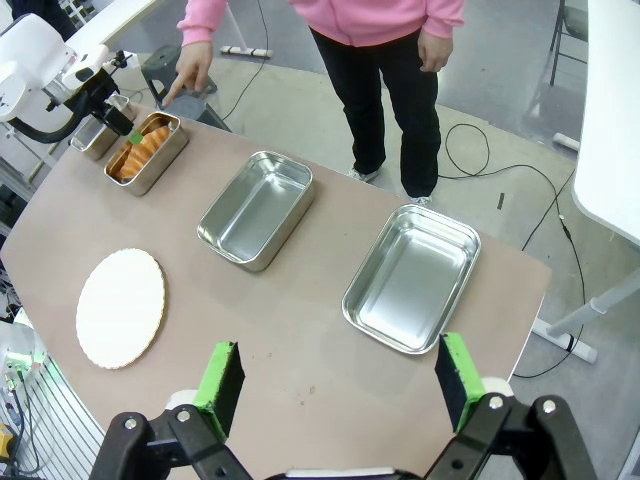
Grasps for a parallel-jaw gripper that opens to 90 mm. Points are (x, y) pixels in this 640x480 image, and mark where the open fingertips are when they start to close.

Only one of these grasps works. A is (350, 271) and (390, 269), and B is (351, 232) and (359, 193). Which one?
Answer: A

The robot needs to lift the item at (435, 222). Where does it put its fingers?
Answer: [[359, 249], [391, 273]]

